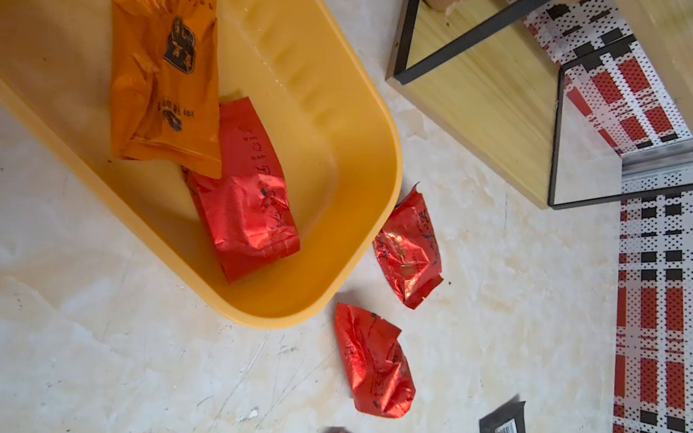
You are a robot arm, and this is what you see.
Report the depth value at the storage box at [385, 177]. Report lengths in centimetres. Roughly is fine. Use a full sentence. The storage box at [385, 177] sits 25 cm from the camera.
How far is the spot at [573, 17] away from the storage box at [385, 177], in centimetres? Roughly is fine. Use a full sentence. The actual distance between the spot at [573, 17] and the storage box at [385, 177] is close to 44 cm.
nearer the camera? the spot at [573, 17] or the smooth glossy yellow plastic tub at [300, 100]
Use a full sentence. The nearer to the camera, of the spot at [573, 17] and the smooth glossy yellow plastic tub at [300, 100], is the smooth glossy yellow plastic tub at [300, 100].
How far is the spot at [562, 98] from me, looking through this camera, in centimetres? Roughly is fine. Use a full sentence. The estimated depth of the spot at [562, 98] from the camera is 53 cm.
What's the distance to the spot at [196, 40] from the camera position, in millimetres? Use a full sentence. Seen from the camera, the spot at [196, 40] lies at a depth of 217 mm.
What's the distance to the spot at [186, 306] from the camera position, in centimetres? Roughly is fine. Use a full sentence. The range from the camera to the spot at [186, 306] is 22 cm.
